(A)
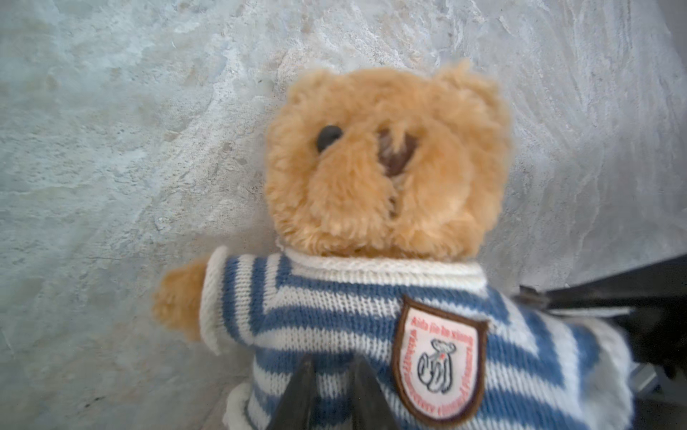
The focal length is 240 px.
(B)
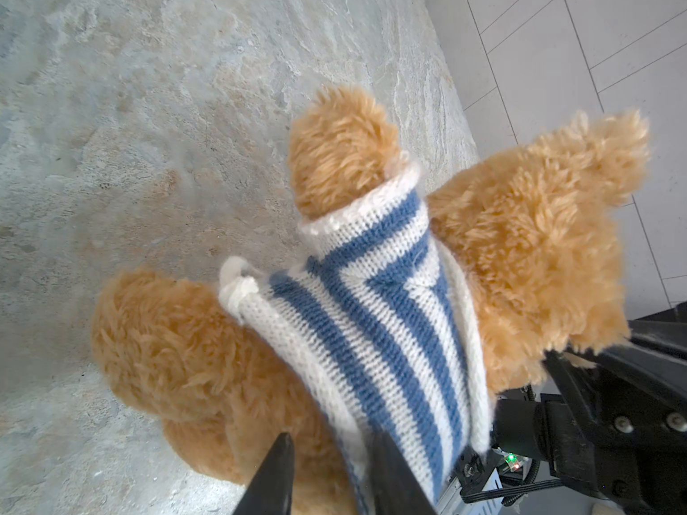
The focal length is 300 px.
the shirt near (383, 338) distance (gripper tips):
0.04 m.
